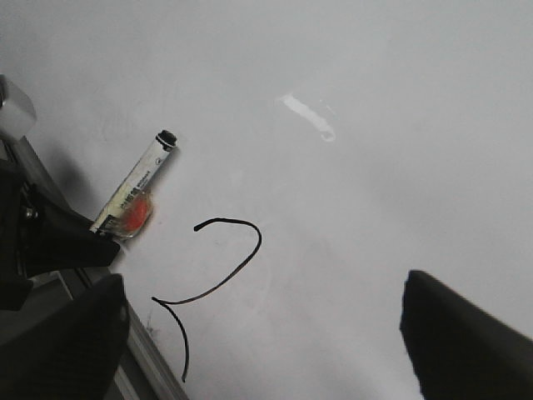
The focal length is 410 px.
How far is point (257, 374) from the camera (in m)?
0.276
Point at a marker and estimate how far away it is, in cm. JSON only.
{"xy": [137, 187], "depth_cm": 32.9}
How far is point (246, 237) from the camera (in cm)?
29.4
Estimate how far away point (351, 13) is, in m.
0.271
